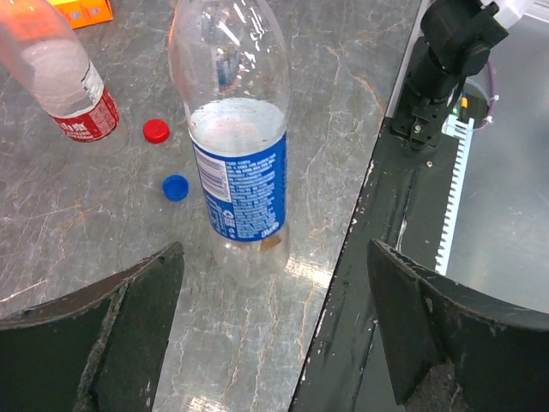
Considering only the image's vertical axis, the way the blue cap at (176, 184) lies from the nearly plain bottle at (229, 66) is down.
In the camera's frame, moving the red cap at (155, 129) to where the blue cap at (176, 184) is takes 0.03 m right, 0.07 m down and 0.02 m back.
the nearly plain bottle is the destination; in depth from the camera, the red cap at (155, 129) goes closer
